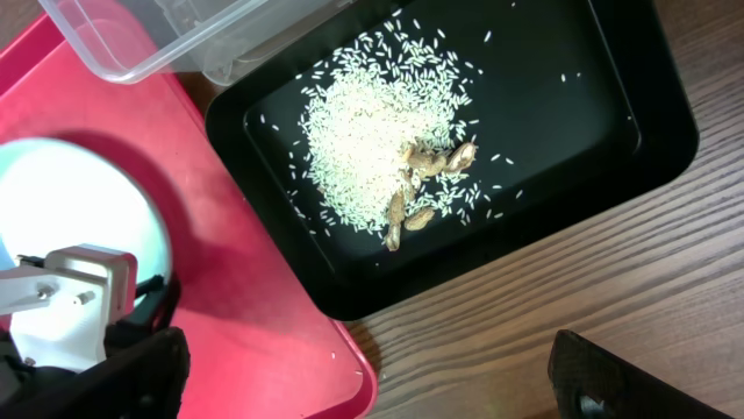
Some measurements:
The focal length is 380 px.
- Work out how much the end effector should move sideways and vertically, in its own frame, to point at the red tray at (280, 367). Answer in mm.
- 84 millimetres to the left / 213 millimetres down
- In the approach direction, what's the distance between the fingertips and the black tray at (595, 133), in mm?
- 189 millimetres
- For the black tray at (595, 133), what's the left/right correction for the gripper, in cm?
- 15.7 centimetres to the right
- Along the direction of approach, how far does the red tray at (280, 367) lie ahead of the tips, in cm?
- 19.0 centimetres
